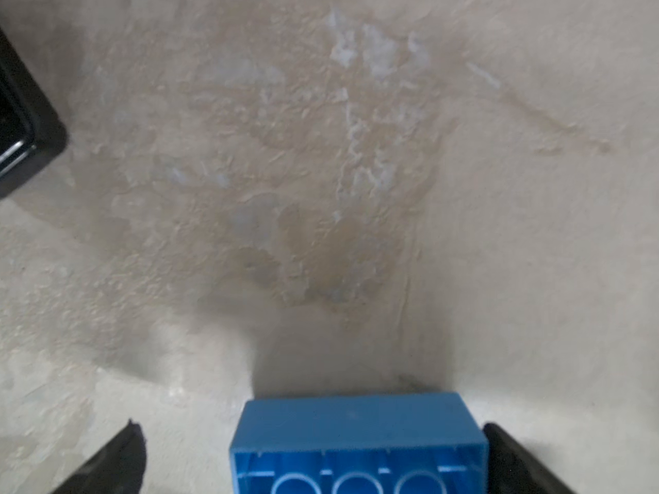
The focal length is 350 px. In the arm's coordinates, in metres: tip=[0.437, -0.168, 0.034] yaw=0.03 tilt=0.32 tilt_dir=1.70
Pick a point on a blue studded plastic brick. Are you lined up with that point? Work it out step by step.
Blue studded plastic brick: pixel (362, 475)
Spot straight below the gripper: (307, 440)
Error right in the image ≈ 0.014 m
Error up in the image ≈ -0.003 m
Image right, in the arm's axes = (cos(yaw), sin(yaw)) = (cos(0.03), sin(0.03)) = (1.000, 0.030)
Image up, in the arm's axes = (-sin(yaw), cos(yaw)) = (-0.030, 1.000)
Move = error right × image right + error up × image up = 0.014 × (1.000, 0.030) + (-0.003) × (-0.030, 1.000) = (0.014, -0.003) m
Goal = tip + move = (0.437, -0.168) + (0.014, -0.003) = (0.451, -0.171) m
Length of the move = √(0.014² + (-0.003)²) = 0.014 m
Lined up (within 0.02 m)? 0.014 < 0.02, so yes
